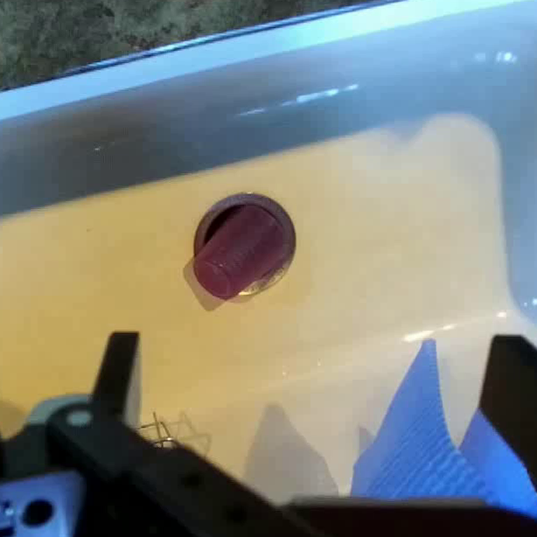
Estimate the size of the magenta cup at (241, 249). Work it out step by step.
Physical size: about 10.5 cm
Edges: (204, 288), (274, 217)
Size in the image = sqrt((274 - 204)^2 + (288 - 217)^2) = 100 px
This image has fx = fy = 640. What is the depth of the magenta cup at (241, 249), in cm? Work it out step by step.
Distance from the camera = focal length * physical size / size in the image = 640 * 10.5 / 100 = 67.2 cm
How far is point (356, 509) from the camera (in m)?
0.095
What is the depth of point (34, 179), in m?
0.631
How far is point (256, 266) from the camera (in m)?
0.662
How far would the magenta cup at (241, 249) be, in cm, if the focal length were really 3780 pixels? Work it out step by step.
Distance from the camera = focal length * physical size / size in the image = 3780 * 10.5 / 100 = 396.9 cm
